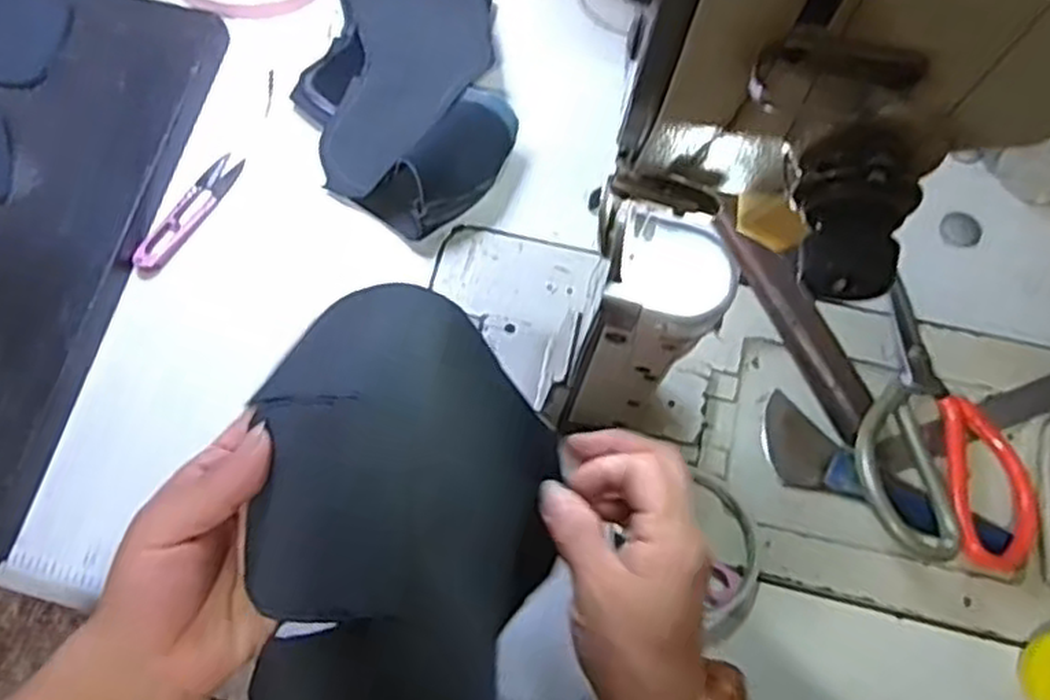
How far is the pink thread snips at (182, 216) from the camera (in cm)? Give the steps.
Opposite edges: (239, 156), (136, 273)
Actual size ≈ 10.5 cm
Size in pixels = √((239 - 136)² + (273 - 156)²) = 156 px
Focal length ≈ 800 px
Depth = focal length · actual size / size in pixels = 800 · 10.5 / 156 = 53.8 cm
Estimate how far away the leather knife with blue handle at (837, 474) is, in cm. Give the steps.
Opposite edges: (763, 409), (998, 552)
Actual size ≈ 15.8 cm
Size in pixels = √((998 - 763)² + (552 - 409)²) = 275 px
Depth = focal length · actual size / size in pixels = 800 · 15.8 / 275 = 46.0 cm
